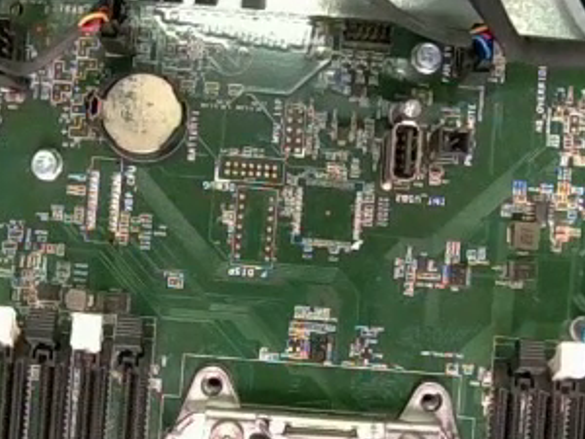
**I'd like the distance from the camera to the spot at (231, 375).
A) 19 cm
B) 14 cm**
A

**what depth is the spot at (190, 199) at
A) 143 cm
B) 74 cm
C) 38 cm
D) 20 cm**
D

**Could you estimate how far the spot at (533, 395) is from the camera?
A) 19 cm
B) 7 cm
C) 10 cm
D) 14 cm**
A

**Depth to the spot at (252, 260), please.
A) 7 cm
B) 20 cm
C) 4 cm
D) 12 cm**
B

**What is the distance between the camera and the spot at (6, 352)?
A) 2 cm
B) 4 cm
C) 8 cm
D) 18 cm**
D

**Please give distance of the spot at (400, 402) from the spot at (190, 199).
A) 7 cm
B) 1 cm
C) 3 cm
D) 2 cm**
A

